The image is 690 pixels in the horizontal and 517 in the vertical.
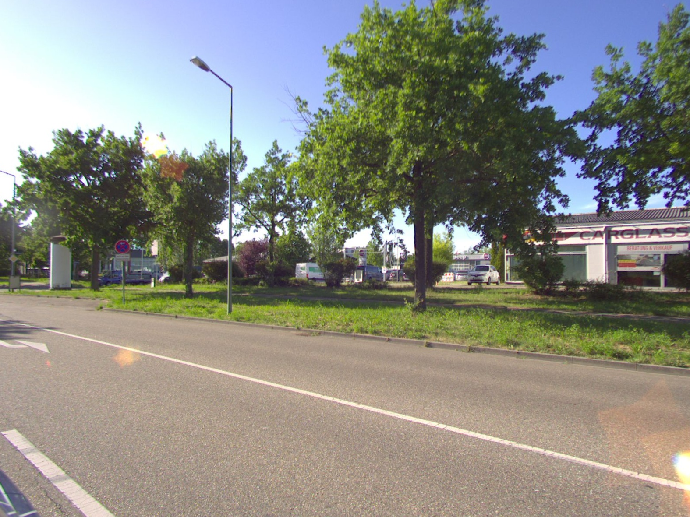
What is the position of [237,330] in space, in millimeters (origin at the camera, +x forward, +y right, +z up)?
(12939, -3198, -2083)

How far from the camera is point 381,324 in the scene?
39.0ft

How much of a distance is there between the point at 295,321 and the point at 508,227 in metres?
6.85

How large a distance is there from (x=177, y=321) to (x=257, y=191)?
14.6 metres

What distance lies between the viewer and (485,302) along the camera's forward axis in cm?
1917

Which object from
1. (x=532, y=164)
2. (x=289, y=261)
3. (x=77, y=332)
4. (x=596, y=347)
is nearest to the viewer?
(x=596, y=347)

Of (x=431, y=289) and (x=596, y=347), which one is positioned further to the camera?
(x=431, y=289)

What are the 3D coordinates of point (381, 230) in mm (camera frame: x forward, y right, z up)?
(17984, 1512, 1095)

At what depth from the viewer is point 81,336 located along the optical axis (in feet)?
36.2

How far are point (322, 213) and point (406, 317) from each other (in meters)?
4.67

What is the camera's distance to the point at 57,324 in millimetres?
13811

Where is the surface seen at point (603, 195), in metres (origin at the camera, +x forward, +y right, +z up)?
(17.52, 10.27, 2.45)

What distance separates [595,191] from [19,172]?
1261 inches

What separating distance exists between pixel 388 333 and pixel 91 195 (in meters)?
22.7

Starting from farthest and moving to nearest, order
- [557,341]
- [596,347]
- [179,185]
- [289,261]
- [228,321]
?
[289,261] > [179,185] > [228,321] > [557,341] > [596,347]

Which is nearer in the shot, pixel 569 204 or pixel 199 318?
pixel 569 204

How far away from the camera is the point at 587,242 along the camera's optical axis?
27.8 m

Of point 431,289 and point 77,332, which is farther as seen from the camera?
point 431,289

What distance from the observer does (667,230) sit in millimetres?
25284

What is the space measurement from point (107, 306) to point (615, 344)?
19500 mm

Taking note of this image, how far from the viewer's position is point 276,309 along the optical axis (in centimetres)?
1708

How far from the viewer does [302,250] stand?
198 feet

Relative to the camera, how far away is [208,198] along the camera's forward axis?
2056cm
